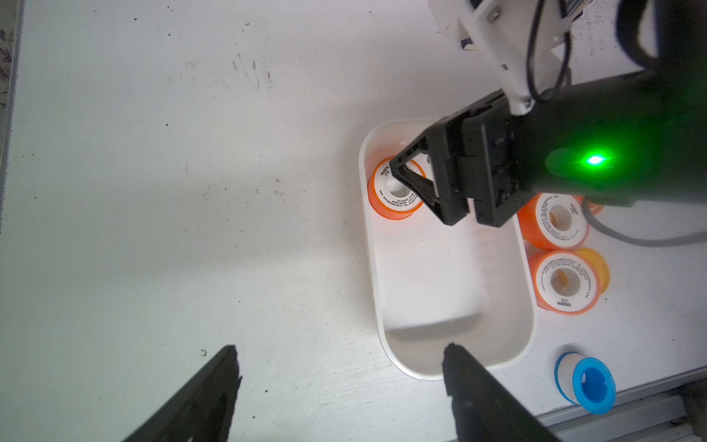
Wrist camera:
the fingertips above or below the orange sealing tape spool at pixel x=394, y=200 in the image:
below
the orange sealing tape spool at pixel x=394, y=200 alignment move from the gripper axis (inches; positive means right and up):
[+2.0, -1.0]
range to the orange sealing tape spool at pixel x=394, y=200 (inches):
11.5
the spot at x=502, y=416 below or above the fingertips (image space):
below
